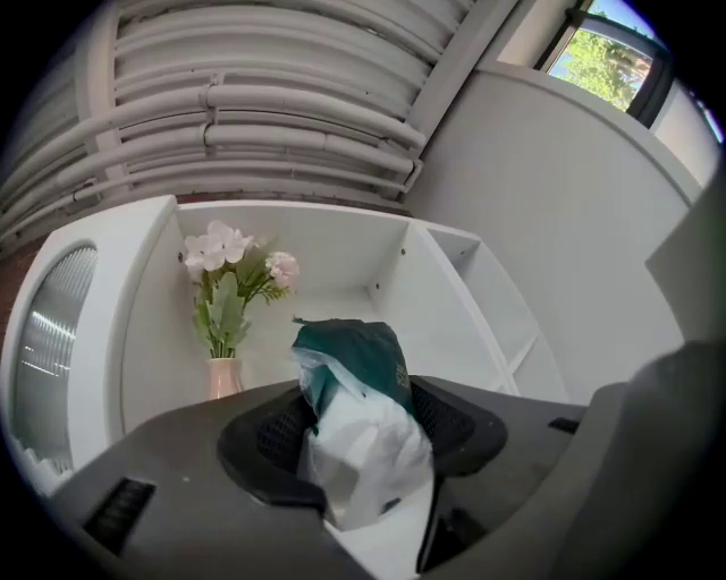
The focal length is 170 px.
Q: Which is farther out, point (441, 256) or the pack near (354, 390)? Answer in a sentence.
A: Ranking point (441, 256) and the pack near (354, 390) by depth, the farther comes out as point (441, 256).
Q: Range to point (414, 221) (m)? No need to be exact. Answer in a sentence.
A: From the viewpoint of this photo, point (414, 221) is 0.33 m away.
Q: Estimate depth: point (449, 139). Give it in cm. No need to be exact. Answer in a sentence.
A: The distance between the lens and point (449, 139) is 76 cm.
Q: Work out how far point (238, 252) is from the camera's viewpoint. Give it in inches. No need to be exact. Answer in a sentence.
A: Point (238, 252) lies at roughly 6 in from the camera.
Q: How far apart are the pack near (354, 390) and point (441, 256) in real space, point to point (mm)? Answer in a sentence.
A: The 3D distance between the pack near (354, 390) and point (441, 256) comes to 280 mm.
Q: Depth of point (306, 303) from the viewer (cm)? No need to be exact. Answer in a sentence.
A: Point (306, 303) appears at a camera distance of 40 cm.
